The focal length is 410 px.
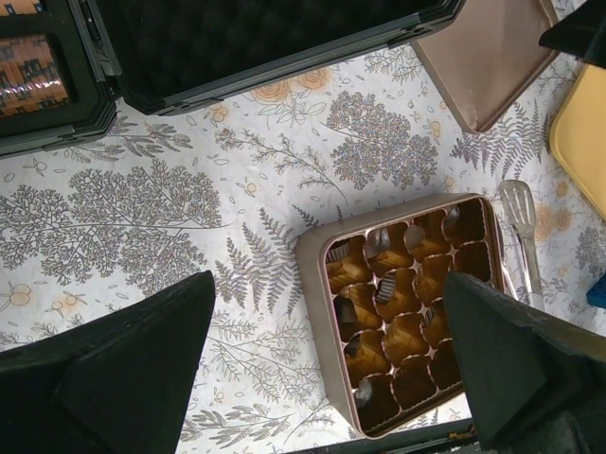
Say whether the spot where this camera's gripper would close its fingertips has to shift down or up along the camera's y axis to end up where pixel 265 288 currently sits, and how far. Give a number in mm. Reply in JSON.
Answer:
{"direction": "down", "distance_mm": 33}

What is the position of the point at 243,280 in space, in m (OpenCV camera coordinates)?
(-0.050, 0.046, 0.352)

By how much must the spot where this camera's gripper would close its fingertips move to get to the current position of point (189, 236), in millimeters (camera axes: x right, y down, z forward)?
(-100, -12, 185)

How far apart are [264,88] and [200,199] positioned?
10.7 centimetres

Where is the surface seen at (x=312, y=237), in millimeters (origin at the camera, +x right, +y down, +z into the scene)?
(9, 9, 347)

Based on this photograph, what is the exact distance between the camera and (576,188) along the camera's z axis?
496 millimetres

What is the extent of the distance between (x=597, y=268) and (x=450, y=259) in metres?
0.306

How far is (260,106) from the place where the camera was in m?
0.346

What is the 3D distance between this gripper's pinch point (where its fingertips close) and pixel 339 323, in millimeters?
211

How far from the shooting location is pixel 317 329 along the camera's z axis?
14.13 inches

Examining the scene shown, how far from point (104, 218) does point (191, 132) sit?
0.299 ft

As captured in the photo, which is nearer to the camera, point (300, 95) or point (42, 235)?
point (42, 235)

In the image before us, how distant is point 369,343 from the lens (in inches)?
14.22

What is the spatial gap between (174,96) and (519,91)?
1.263 feet

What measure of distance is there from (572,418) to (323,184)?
0.314m

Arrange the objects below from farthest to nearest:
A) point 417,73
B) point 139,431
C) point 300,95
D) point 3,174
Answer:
point 417,73, point 300,95, point 3,174, point 139,431

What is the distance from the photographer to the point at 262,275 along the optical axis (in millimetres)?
357

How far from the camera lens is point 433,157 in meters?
0.412

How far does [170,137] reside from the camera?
32.3cm

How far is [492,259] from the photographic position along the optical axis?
381mm

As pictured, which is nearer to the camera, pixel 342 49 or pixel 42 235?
pixel 342 49

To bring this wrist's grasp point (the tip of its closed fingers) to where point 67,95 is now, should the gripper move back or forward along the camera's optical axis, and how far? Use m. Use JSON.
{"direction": "forward", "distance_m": 0.100}

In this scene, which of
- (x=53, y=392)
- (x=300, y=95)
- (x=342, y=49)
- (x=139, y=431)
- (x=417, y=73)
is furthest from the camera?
(x=417, y=73)

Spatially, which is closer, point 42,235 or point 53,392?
point 53,392

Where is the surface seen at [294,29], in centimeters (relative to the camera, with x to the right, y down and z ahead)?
(-0.4, -11.4, 23.7)

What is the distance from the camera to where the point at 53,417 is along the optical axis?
0.067 meters

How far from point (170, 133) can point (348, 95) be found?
0.160m
